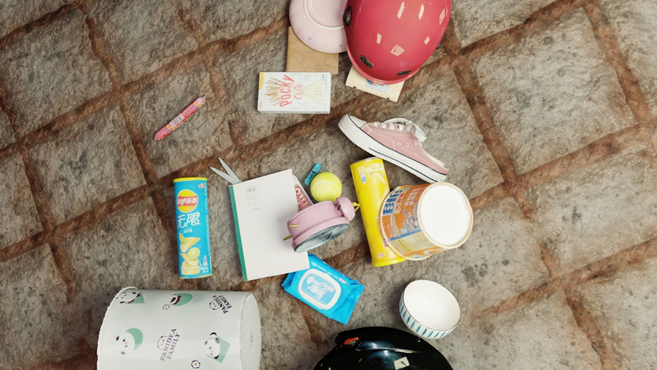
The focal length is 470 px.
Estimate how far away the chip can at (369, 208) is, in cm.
94.9
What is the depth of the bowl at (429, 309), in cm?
91.4
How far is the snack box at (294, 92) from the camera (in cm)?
101.4
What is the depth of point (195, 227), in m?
0.973
